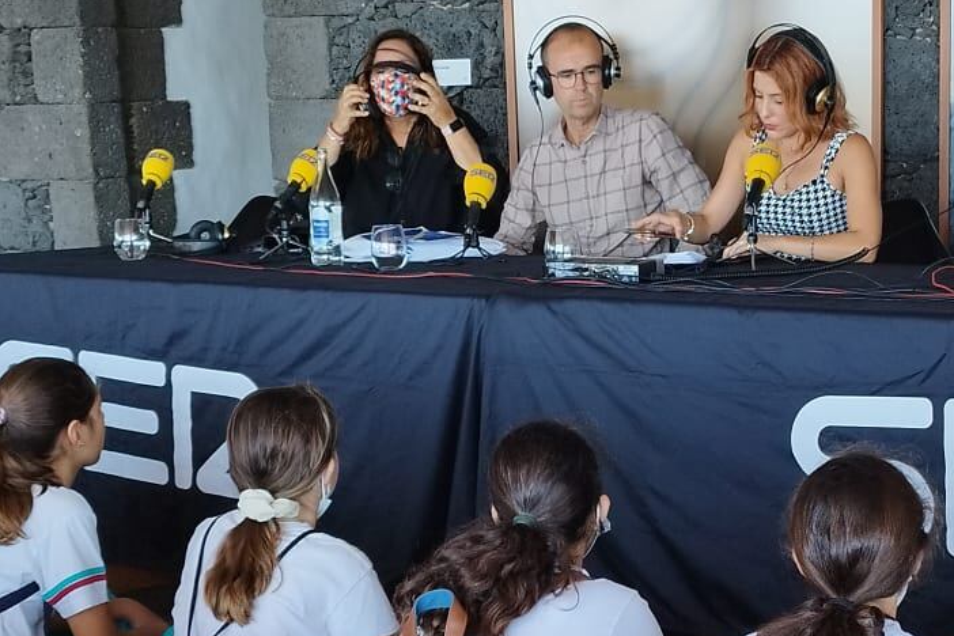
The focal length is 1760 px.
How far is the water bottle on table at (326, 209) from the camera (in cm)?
397.1
